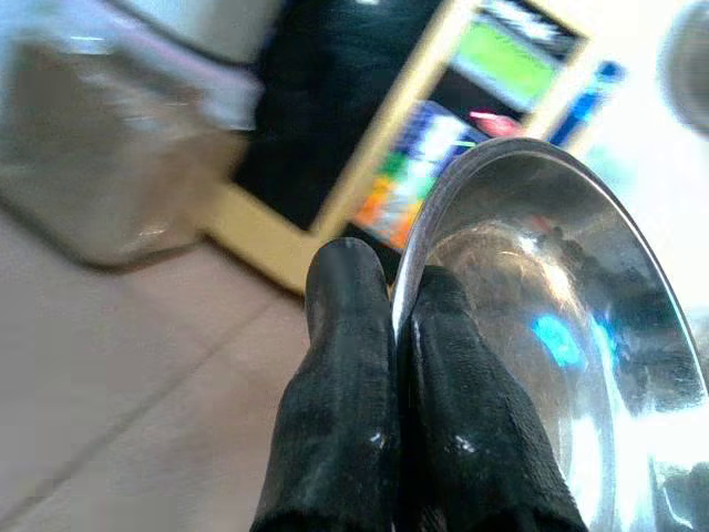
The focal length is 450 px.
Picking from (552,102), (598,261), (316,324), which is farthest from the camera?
(552,102)

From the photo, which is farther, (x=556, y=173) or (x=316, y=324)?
(x=556, y=173)

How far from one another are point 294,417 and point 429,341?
2.4 centimetres

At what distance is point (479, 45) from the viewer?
291 millimetres

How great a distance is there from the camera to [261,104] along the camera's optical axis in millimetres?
325

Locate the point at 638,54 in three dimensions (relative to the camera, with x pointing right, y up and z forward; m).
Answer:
(0.181, 0.136, 0.285)

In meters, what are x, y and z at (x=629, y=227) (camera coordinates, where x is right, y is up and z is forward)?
(0.107, 0.015, 0.174)

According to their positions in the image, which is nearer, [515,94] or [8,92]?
[8,92]

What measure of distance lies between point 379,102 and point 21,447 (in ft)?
0.893

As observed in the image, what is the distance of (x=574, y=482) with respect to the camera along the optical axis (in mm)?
155

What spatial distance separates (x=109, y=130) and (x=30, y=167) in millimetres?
61

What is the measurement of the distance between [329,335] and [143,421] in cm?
18.5

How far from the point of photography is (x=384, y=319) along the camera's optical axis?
7.3 centimetres

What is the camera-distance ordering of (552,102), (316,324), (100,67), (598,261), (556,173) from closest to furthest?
(316,324) < (556,173) < (598,261) < (100,67) < (552,102)

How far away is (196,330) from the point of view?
282 mm

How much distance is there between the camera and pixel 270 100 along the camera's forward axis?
32.3 cm

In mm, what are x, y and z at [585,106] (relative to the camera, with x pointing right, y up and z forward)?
(152, 106, 295)

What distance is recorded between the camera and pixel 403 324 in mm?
77

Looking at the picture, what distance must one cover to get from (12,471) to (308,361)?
0.555ft

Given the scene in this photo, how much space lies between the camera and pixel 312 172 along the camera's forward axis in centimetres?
33.2

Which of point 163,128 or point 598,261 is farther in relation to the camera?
point 163,128

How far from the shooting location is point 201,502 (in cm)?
19.6
